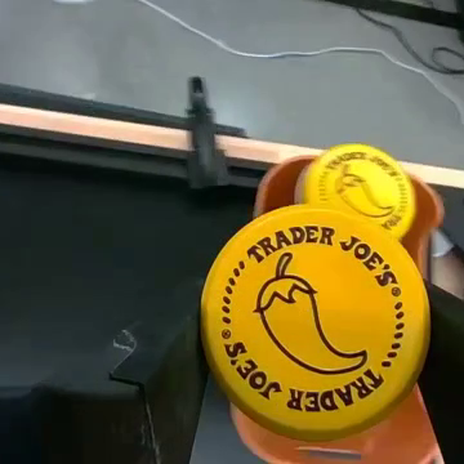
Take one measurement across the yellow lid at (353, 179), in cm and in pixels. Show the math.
True size ≈ 4.7 cm
Opposite edges: (312, 164), (414, 203)
Apparent size = sqrt((414 - 312)^2 + (203 - 164)^2) = 109 px
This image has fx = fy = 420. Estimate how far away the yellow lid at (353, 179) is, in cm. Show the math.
Distance from the camera = focal length * true size / apparent size = 420 * 4.7 / 109 = 18.1 cm
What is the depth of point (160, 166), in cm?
26.8
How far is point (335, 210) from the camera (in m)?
0.093
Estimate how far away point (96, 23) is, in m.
1.272
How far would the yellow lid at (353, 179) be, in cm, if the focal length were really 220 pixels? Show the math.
Distance from the camera = focal length * true size / apparent size = 220 * 4.7 / 109 = 9.5 cm
